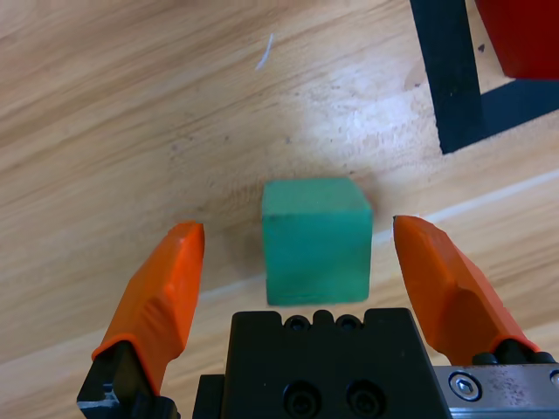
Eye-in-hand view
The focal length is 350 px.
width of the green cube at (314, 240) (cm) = 3.9
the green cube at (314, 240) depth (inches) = 4.9
